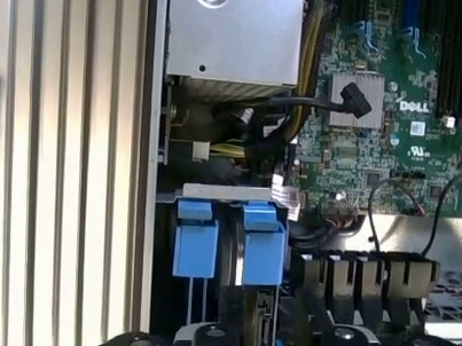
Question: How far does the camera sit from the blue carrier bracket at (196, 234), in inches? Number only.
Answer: 8.9

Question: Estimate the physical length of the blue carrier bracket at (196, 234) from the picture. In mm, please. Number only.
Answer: 40

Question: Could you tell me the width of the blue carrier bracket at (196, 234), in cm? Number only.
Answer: 2.1

